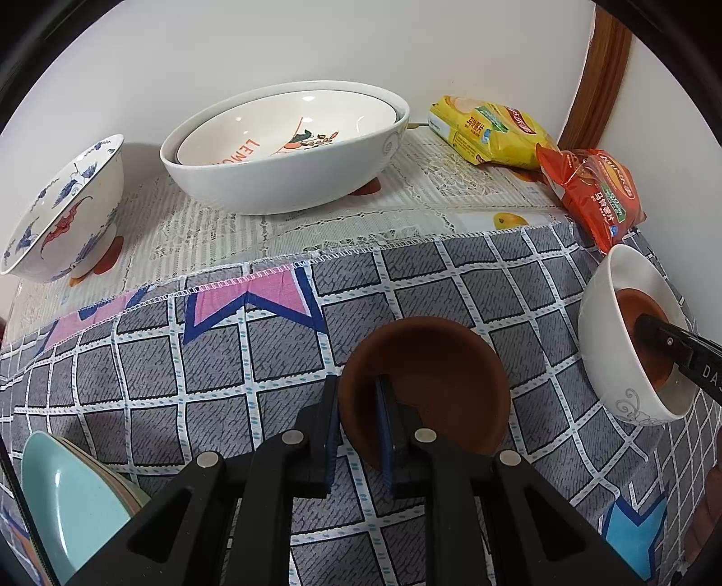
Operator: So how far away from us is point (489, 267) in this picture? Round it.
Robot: 0.16 m.
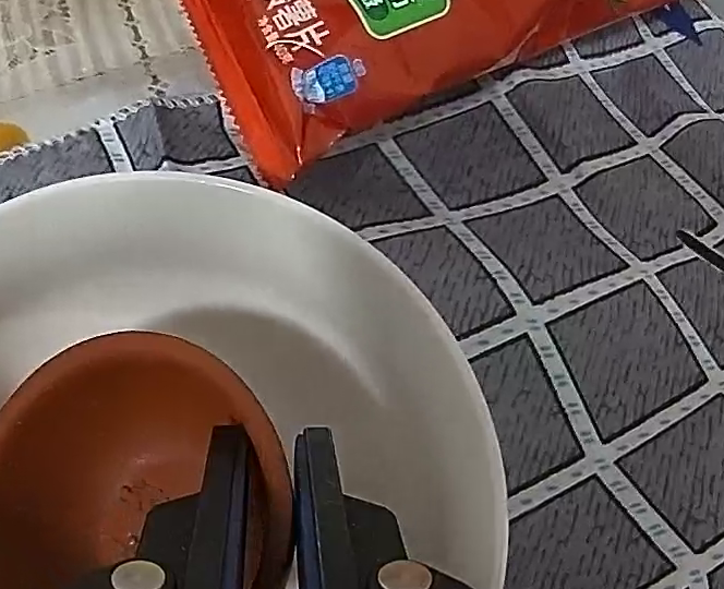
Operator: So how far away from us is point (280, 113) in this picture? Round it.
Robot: 0.17 m.
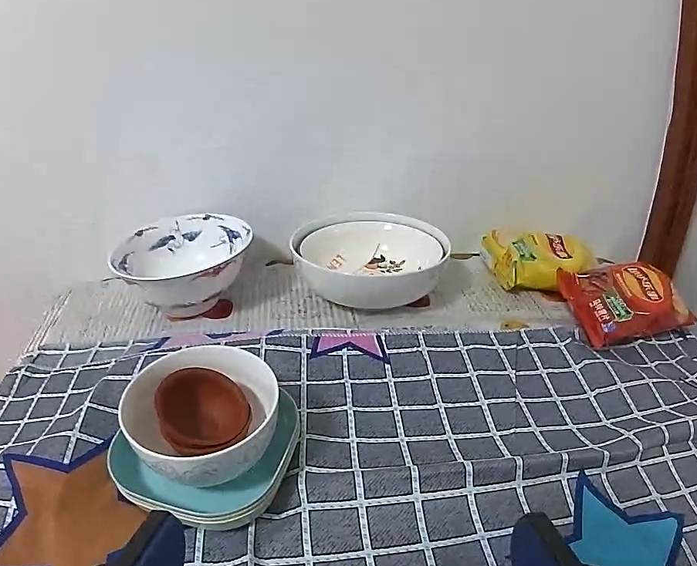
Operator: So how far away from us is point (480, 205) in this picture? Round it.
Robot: 0.70 m.
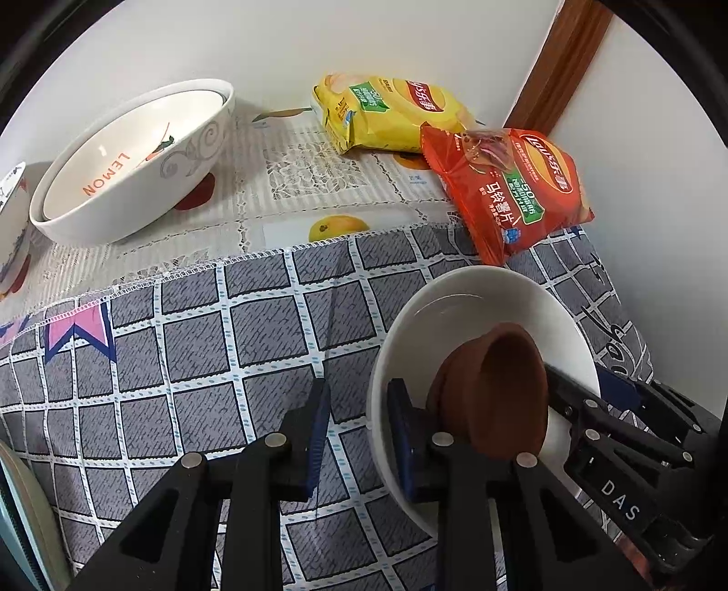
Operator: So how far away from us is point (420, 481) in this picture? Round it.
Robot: 0.06 m.
